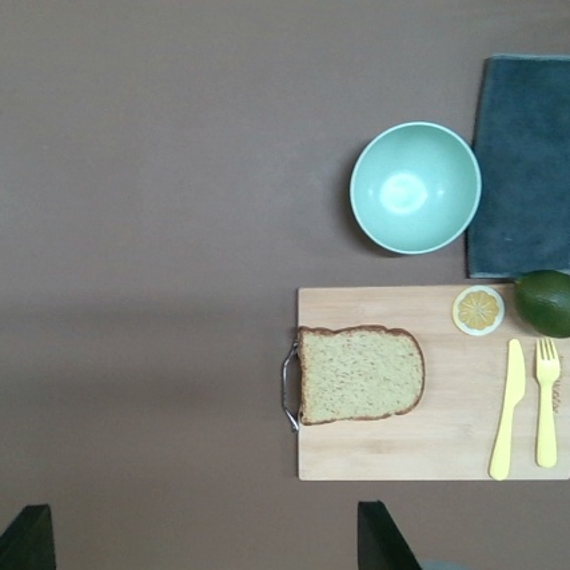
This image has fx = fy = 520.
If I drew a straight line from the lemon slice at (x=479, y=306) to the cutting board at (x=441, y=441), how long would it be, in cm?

I'd say 16.7 cm.

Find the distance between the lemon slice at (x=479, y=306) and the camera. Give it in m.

Approximately 0.588 m.

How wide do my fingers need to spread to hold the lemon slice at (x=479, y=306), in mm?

roughly 58 mm

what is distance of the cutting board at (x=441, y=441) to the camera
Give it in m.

Close to 0.618 m.

